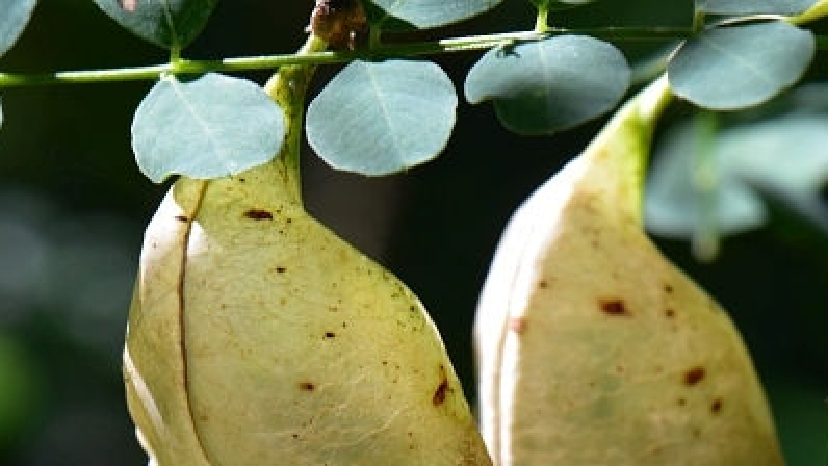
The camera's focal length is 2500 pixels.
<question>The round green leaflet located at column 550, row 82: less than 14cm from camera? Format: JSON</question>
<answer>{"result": false}</answer>
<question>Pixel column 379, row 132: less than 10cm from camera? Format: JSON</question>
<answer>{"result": false}</answer>
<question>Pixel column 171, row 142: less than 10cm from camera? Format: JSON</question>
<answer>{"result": false}</answer>
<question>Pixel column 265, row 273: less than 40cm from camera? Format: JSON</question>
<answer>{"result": true}</answer>
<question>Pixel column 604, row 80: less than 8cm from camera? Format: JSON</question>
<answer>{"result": false}</answer>
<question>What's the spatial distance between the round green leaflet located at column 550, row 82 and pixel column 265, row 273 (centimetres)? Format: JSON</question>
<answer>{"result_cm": 2.7}</answer>
